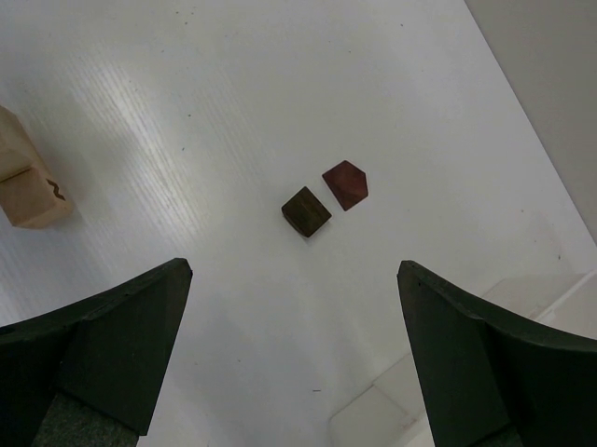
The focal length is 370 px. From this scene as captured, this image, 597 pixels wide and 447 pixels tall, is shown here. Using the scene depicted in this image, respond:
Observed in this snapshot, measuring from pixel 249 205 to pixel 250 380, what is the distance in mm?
149

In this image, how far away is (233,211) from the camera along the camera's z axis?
1.045 feet

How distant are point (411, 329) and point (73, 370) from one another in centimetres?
10.2

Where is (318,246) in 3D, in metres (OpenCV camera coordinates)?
(0.011, 0.023, 0.334)

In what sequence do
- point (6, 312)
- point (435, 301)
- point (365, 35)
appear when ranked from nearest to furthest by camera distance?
1. point (435, 301)
2. point (6, 312)
3. point (365, 35)

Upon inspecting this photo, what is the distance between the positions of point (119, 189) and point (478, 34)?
40.6 centimetres

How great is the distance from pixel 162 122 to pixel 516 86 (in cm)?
37.4

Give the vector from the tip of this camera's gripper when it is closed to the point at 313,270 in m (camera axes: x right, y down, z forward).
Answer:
(0.012, 0.026, 0.182)

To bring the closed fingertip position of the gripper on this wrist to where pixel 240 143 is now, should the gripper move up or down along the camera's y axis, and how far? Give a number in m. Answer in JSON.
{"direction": "up", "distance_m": 0.088}

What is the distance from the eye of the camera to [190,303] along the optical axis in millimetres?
302

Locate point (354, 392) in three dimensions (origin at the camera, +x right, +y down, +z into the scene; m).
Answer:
(0.043, 0.155, 0.328)

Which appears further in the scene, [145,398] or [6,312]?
[6,312]

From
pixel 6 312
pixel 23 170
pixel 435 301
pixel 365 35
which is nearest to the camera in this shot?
pixel 435 301

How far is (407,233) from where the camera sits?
0.358 meters

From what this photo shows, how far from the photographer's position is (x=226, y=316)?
308 mm

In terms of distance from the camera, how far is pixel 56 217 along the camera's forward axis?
268 mm

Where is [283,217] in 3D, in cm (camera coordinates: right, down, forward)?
(-2.1, -0.3, 32.9)

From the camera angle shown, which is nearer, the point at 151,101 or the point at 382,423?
the point at 382,423

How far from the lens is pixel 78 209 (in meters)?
0.288

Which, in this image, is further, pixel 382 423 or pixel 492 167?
pixel 492 167

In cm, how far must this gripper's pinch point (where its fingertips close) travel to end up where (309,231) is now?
16.8

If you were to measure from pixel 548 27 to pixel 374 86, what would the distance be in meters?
0.171

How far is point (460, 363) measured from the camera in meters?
0.089

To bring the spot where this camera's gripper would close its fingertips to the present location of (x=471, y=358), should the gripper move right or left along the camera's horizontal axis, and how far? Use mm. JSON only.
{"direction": "right", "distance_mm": 43}

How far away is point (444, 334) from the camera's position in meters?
0.099

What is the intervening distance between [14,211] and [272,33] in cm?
25.9

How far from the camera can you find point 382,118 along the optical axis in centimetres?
36.5
